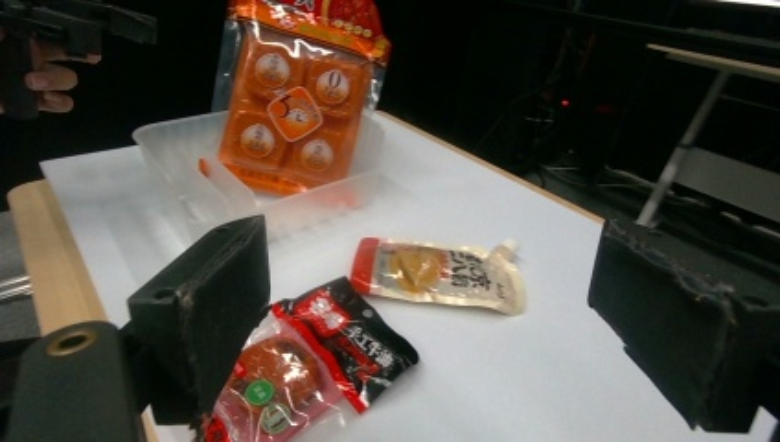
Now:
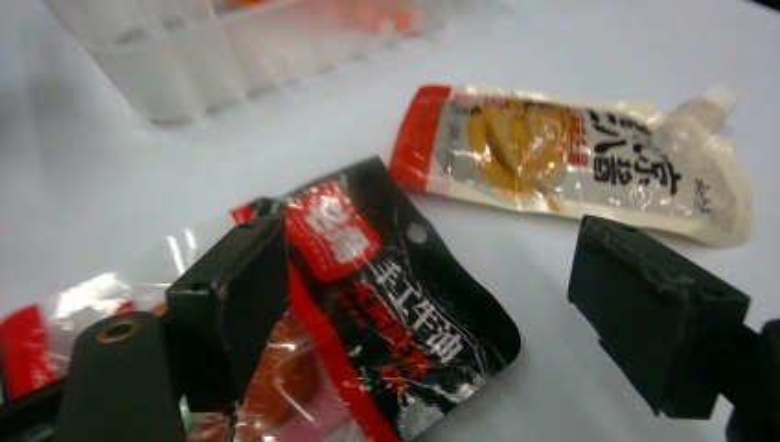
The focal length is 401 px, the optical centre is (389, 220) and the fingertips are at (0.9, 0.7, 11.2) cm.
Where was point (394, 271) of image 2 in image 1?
[358, 330]
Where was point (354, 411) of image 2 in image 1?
[345, 393]
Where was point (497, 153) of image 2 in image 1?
[405, 274]
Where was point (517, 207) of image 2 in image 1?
[416, 300]
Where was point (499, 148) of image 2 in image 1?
[405, 271]
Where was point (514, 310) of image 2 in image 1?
[416, 345]
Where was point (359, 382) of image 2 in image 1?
[347, 380]
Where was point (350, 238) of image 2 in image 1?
[333, 317]
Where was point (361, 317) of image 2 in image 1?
[344, 351]
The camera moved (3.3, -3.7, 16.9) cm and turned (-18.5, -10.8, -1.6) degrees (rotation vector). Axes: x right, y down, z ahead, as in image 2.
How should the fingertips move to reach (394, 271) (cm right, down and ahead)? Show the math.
In image 1: (358, 330)
Lens distortion: small
With the camera's turn undone = (358, 330) rotated by (18.5, 10.8, 1.6) degrees = (433, 198)
Shift in y = 198 - 271 = -73 px
Pixels from centre = 198 - 220 = -22 px
Depth = (focal length * move down - pixels from centre * move ahead) / shift = (401 * (-3.7) - (-22) * 16.9) / (-73) = (-1483.7 - (-371.8)) / (-73) = -1111.9 / (-73) = 15.2 cm
Right of the camera = (x - centre x) * depth / focal length = (394 - 389) * 15.2 / 401 = 0.2 cm
Down from the camera = (y - centre y) * depth / focal length = (271 - 220) * 15.2 / 401 = 1.9 cm
From the fingertips = (right, down, depth) - fingertips = (0.2, 1.9, 15.2) - (0.9, 0.7, 11.2) = (-0.7, 1.2, 4.0) cm
Between the fingers? no
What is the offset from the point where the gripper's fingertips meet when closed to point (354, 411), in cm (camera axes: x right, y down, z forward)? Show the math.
In image 1: (345, 393)
Lens distortion: small
With the camera's turn undone = (345, 393) rotated by (18.5, 10.8, 1.6) degrees = (419, 253)
Shift in y = 253 - 411 = -158 px
Pixels from centre = 253 - 220 = 33 px
Depth = (focal length * move down - pixels from centre * move ahead) / shift = (401 * (-3.7) - 33 * 16.9) / (-158) = (-1483.7 - 557.7) / (-158) = -2041.4 / (-158) = 12.9 cm
Right of the camera = (x - centre x) * depth / focal length = (354 - 389) * 12.9 / 401 = -1.1 cm
Down from the camera = (y - centre y) * depth / focal length = (411 - 220) * 12.9 / 401 = 6.1 cm
From the fingertips = (right, down, depth) - fingertips = (-1.1, 6.1, 12.9) - (0.9, 0.7, 11.2) = (-2.0, 5.4, 1.7) cm
Between the fingers? no
